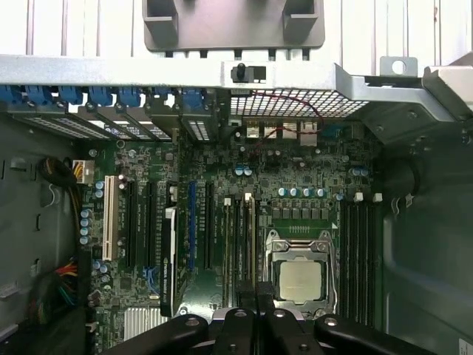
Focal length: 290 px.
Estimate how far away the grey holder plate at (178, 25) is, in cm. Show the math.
Physical span ≈ 20.0 cm
Opposite edges: (145, 25), (324, 25)
Span in the image = 324 − 145 = 179 px
Depth = focal length × physical span / span in the image = 290 × 20.0 / 179 = 32.4 cm
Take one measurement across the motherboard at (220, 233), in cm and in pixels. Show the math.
Physical span ≈ 30.3 cm
Opposite edges: (82, 248), (368, 219)
Span in the image = √((368 − 82)² + (248 − 219)²) = 287 px
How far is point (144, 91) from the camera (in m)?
0.200
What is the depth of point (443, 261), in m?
0.228
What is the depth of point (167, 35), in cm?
31.6
